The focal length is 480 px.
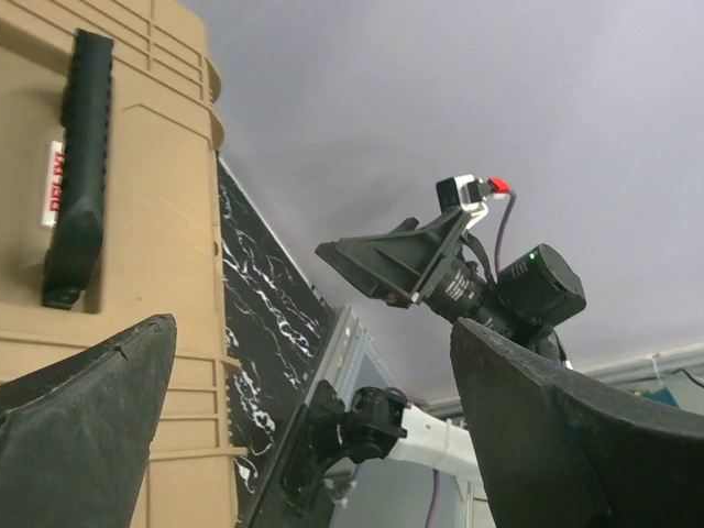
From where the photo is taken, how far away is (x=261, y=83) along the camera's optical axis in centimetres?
73.2

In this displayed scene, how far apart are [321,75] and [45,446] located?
27.77 inches

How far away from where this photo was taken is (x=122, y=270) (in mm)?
273

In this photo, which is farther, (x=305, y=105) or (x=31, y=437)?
(x=305, y=105)

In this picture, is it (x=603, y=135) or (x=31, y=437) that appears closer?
(x=31, y=437)

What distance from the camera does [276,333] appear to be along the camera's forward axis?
2.376 ft

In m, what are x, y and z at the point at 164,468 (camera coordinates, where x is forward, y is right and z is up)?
(0.250, -0.103, -0.111)

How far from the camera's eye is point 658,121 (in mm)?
645

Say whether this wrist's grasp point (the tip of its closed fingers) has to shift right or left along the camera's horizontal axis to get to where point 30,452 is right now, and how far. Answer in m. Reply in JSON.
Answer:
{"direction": "left", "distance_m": 0.038}

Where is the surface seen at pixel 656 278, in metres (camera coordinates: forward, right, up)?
(0.758, 0.465, -0.023)

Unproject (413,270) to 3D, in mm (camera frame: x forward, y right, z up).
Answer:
(430, 54, -5)

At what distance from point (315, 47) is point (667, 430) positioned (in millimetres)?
715

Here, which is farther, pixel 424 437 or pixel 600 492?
pixel 424 437

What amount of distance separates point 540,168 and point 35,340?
0.676 metres

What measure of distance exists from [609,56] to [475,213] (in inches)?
12.94

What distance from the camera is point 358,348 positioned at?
91.9cm

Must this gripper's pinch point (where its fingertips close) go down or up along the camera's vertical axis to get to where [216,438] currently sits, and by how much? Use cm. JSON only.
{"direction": "down", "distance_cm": 8.8}

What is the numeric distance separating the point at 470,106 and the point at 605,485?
678mm

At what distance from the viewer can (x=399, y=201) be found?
0.787 metres

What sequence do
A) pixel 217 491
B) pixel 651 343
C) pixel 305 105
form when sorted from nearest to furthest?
pixel 217 491, pixel 305 105, pixel 651 343

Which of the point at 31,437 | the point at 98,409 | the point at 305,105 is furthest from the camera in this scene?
the point at 305,105

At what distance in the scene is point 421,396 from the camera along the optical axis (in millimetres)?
1013

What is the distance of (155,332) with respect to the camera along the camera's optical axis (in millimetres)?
128

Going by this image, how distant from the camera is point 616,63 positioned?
0.621 metres

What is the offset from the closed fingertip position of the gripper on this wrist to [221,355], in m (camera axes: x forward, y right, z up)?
(0.165, -0.075, -0.043)

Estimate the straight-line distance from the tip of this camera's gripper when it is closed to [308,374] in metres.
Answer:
0.632

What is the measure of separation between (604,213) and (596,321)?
201mm
